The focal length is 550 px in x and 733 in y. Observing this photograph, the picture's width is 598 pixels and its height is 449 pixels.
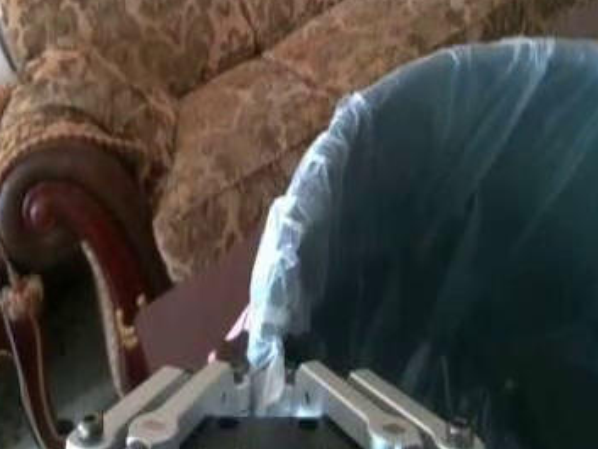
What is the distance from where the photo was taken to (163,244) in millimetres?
1304

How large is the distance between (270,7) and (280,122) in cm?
61.9

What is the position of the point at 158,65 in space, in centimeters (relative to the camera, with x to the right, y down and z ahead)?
(-46.3, -39.3, 175.1)

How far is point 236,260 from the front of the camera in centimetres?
91.7

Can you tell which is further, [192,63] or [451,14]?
[192,63]

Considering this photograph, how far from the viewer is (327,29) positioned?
1755mm

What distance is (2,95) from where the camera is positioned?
160.3 centimetres

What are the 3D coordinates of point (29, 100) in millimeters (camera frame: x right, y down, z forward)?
(-682, -234, 1311)

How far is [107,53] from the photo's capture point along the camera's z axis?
1.660 m

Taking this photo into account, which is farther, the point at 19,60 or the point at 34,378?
the point at 19,60

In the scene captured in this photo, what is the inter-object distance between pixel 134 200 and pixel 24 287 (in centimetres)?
29.9

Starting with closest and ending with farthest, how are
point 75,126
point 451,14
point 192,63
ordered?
point 75,126 < point 451,14 < point 192,63

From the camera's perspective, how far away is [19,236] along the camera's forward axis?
118.7cm

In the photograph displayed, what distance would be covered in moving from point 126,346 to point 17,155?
43.3cm

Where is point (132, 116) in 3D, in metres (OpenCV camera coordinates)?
(-0.428, -0.210, 1.370)

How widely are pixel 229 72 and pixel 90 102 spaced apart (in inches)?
23.26

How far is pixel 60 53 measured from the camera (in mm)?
1328

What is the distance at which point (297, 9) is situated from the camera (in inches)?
75.24

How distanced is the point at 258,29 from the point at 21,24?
77.5cm

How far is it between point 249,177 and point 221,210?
0.093 m

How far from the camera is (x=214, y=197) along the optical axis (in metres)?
1.312

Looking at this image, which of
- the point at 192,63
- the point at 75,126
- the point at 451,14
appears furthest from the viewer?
the point at 192,63

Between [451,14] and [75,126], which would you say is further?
[451,14]
